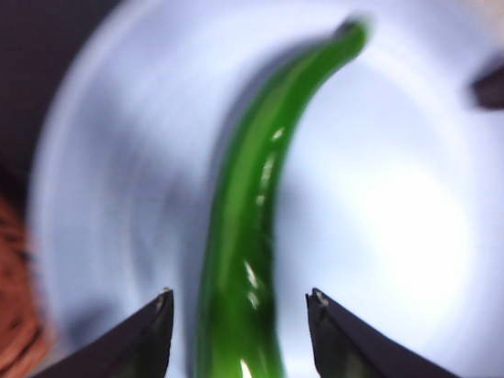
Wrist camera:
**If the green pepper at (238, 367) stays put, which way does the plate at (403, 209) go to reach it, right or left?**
left

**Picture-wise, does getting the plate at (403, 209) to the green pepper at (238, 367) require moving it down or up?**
down

